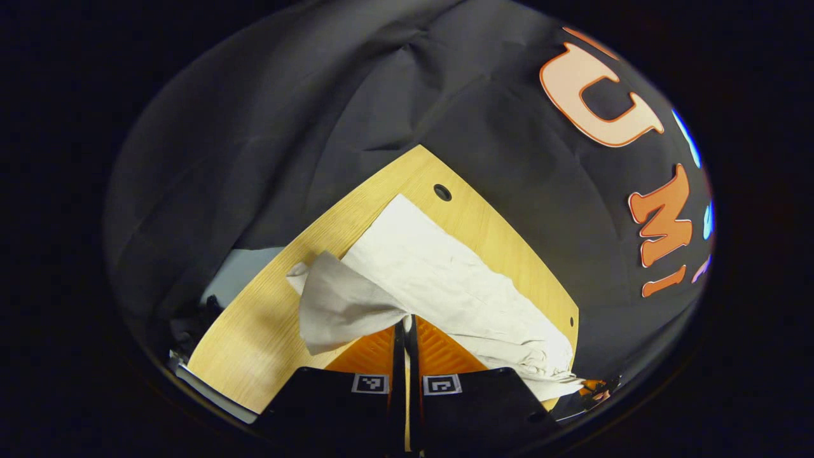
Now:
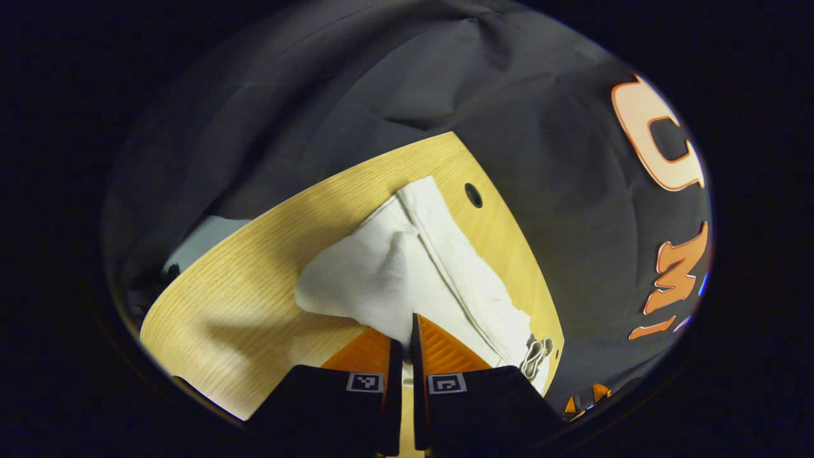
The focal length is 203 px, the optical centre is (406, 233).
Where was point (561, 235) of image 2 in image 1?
[534, 209]
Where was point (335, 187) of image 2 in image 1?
[338, 212]
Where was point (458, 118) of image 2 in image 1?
[422, 132]
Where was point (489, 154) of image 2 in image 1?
[453, 156]
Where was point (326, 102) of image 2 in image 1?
[316, 144]
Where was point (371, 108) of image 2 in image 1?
[350, 143]
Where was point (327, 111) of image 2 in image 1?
[319, 151]
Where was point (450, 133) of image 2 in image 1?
[418, 146]
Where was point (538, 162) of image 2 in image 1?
[493, 153]
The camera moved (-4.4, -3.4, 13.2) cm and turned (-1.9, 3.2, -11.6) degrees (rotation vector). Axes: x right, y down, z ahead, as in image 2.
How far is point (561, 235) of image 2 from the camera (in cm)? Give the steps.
Match in image 1: (534, 209)
Lens distortion: too large to triangulate
Depth by eye ≈ 45.3 cm
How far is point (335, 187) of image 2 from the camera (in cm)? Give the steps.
Match in image 1: (338, 212)
Lens distortion: too large to triangulate
Depth by eye ≈ 18.9 cm
